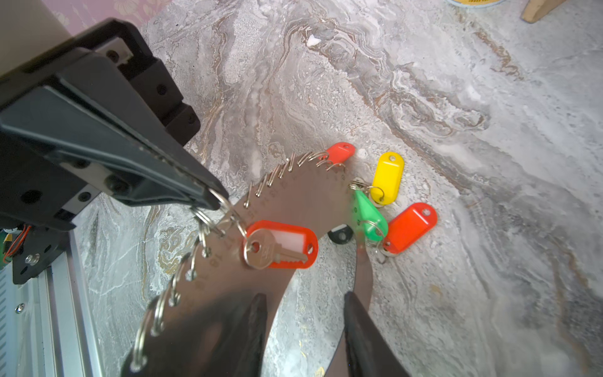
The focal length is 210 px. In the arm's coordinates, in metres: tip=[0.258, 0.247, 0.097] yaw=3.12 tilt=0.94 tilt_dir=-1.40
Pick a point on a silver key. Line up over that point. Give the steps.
Silver key: pixel (274, 254)
Where the gripper would land: (328, 298)
Error right in the image: about -0.013 m
Error up in the image: about 0.020 m
Image right, in the arm's axes = (cos(yaw), sin(yaw)) = (cos(3.12), sin(3.12)) = (-1.000, 0.022)
Image up, in the arm's axes = (-sin(yaw), cos(yaw)) = (-0.022, -1.000)
Move = error right * image right + error up * image up = -0.013 * (-1.000, 0.022) + 0.020 * (-0.022, -1.000) = (0.013, -0.020) m
New position = tip + move = (0.258, 0.247) + (0.013, -0.020) = (0.271, 0.227) m
Length of the move = sqrt(0.013^2 + (-0.020)^2) = 0.024 m
Lined up before the move (within 0.02 m)? 0.024 >= 0.02, so no
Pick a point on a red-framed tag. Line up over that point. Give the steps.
Red-framed tag: pixel (294, 238)
Where the gripper would land: (328, 298)
Error right in the image: about -0.006 m
Error up in the image: about 0.029 m
Image right, in the arm's axes = (cos(yaw), sin(yaw)) = (cos(3.12), sin(3.12)) = (-1.000, 0.022)
Image up, in the arm's axes = (-sin(yaw), cos(yaw)) = (-0.022, -1.000)
Move = error right * image right + error up * image up = -0.006 * (-1.000, 0.022) + 0.029 * (-0.022, -1.000) = (0.005, -0.029) m
New position = tip + move = (0.258, 0.247) + (0.005, -0.029) = (0.263, 0.218) m
Length of the move = sqrt(0.005^2 + (-0.029)^2) = 0.029 m
Lined up before the move (within 0.02 m)? 0.029 >= 0.02, so no
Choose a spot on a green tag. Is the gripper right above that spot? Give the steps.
Green tag: pixel (368, 215)
Where the gripper would land: (328, 298)
Error right in the image: about 0.038 m
Error up in the image: about 0.057 m
Image right, in the arm's axes = (cos(yaw), sin(yaw)) = (cos(3.12), sin(3.12)) = (-1.000, 0.022)
Image up, in the arm's axes = (-sin(yaw), cos(yaw)) = (-0.022, -1.000)
Move = error right * image right + error up * image up = 0.038 * (-1.000, 0.022) + 0.057 * (-0.022, -1.000) = (-0.039, -0.056) m
New position = tip + move = (0.258, 0.247) + (-0.039, -0.056) = (0.219, 0.191) m
Length of the move = sqrt((-0.039)^2 + (-0.056)^2) = 0.068 m
Lined up (within 0.02 m)? 0.068 >= 0.02, so no
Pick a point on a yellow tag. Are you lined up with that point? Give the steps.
Yellow tag: pixel (388, 177)
Where the gripper would land: (328, 298)
Error right in the image: about 0.059 m
Error up in the image: about 0.088 m
Image right, in the arm's axes = (cos(yaw), sin(yaw)) = (cos(3.12), sin(3.12)) = (-1.000, 0.022)
Image up, in the arm's axes = (-sin(yaw), cos(yaw)) = (-0.022, -1.000)
Move = error right * image right + error up * image up = 0.059 * (-1.000, 0.022) + 0.088 * (-0.022, -1.000) = (-0.061, -0.087) m
New position = tip + move = (0.258, 0.247) + (-0.061, -0.087) = (0.197, 0.160) m
Length of the move = sqrt((-0.061)^2 + (-0.087)^2) = 0.106 m
Lined up (within 0.02 m)? 0.106 >= 0.02, so no
